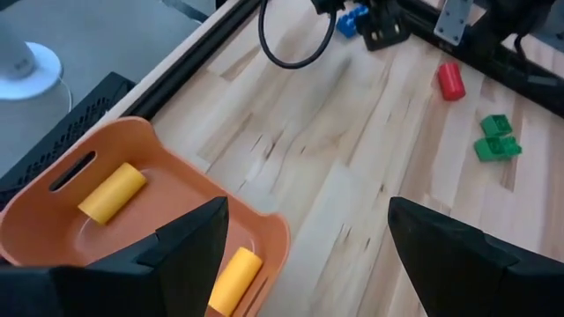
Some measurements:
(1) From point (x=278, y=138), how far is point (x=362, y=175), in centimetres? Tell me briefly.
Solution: I get 12.4 cm.
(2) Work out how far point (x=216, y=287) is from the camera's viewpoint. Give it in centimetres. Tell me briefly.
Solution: That's 26.9 cm.
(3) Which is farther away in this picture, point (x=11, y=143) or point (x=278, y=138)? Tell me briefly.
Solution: Point (x=11, y=143), I'd say.
